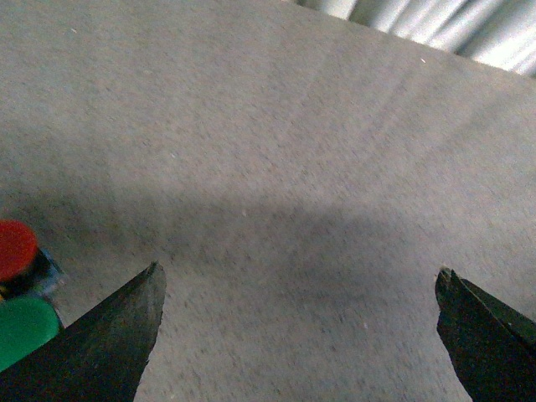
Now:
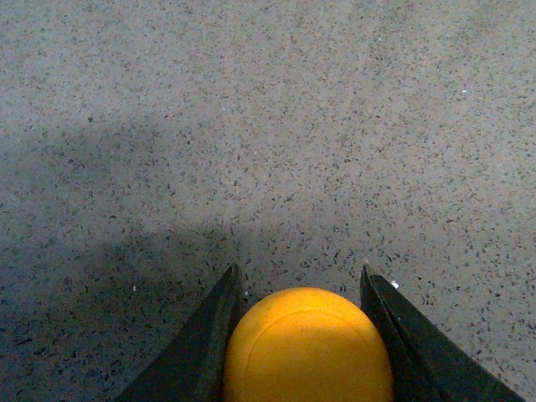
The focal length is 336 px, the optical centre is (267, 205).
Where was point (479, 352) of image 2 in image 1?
on the gripper
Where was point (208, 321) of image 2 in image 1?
on the gripper
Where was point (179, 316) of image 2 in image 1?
on the gripper
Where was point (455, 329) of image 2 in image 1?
on the gripper
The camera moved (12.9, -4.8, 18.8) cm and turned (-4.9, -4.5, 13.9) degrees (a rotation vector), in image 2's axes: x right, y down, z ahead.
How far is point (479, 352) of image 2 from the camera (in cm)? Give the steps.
Same point in image 1: it moves with the camera, so can't triangulate
Estimated depth ≈ 6.3 cm
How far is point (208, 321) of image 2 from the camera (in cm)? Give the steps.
Same point in image 1: it moves with the camera, so can't triangulate
Estimated depth ≈ 7.6 cm
